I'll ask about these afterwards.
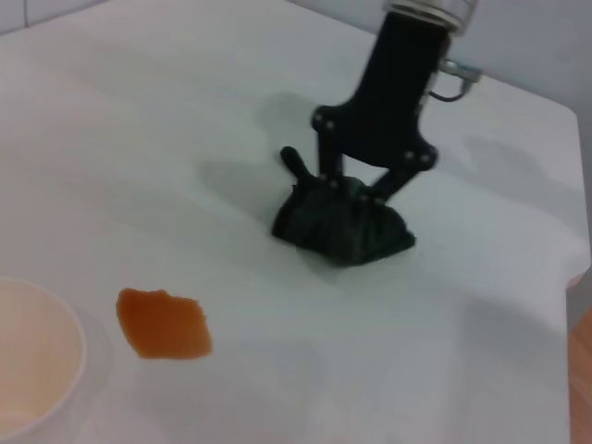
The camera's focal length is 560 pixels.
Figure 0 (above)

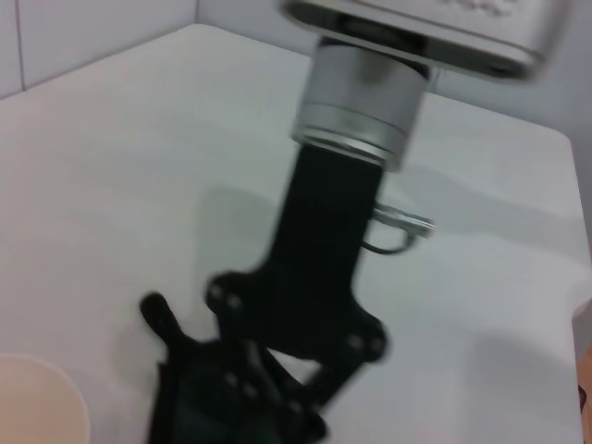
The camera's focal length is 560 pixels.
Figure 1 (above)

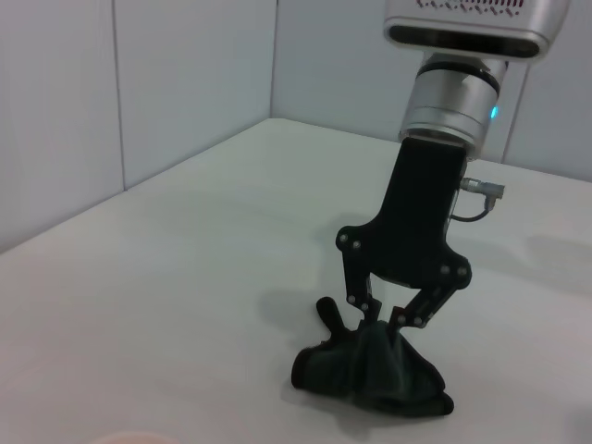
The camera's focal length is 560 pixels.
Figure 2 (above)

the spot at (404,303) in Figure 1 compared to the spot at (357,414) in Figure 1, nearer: the spot at (357,414) in Figure 1
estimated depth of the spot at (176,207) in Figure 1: 48.2 cm
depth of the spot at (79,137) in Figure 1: 54.4 cm
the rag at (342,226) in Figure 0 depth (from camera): 40.8 cm
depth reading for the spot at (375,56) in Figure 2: 87.4 cm
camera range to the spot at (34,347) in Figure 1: 33.6 cm
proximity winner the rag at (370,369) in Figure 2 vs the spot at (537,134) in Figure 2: the rag at (370,369) in Figure 2
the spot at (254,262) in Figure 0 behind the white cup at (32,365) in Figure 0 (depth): 15.2 cm
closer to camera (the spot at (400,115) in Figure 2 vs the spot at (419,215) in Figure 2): the spot at (419,215) in Figure 2
